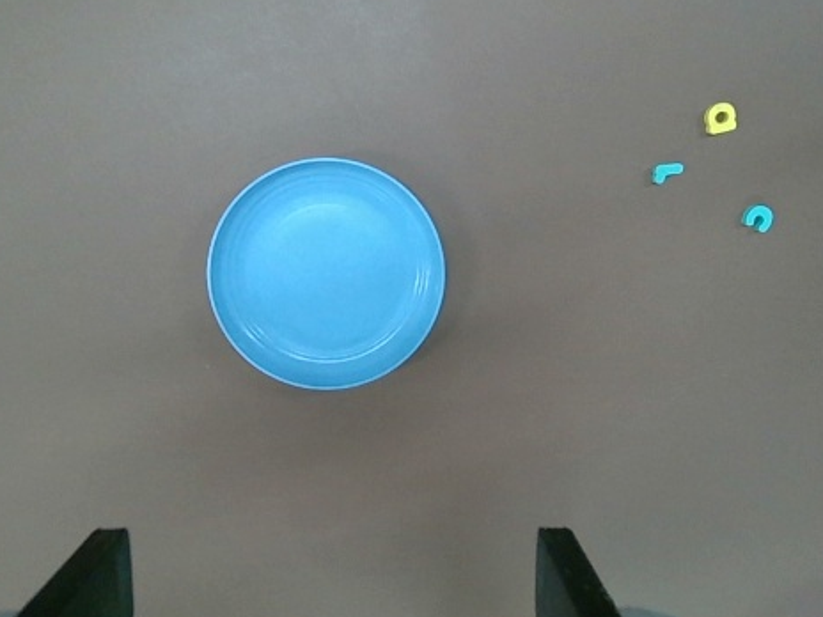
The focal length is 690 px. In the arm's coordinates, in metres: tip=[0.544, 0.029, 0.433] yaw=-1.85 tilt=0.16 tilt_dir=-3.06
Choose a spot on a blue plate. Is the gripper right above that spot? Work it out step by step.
Blue plate: at (325, 252)
Going straight down, the gripper lands at: (338, 236)
Gap right in the image ≈ -0.012 m
Gap up in the image ≈ -0.013 m
Image right, in the arm's axes = (cos(yaw), sin(yaw)) = (cos(-1.85), sin(-1.85)) = (-0.276, -0.961)
Image up, in the arm's axes = (-sin(yaw), cos(yaw)) = (0.961, -0.276)
Move = gap right × image right + gap up × image up = -0.012 × (-0.276, -0.961) + (-0.013) × (0.961, -0.276) = (-0.009, 0.015) m
New position = tip + move = (0.544, 0.029) + (-0.009, 0.015) = (0.535, 0.044) m
Distance to move = √((-0.009)² + 0.015²) = 0.017 m
Lined up (within 0.02 m)? 0.017 < 0.02, so yes
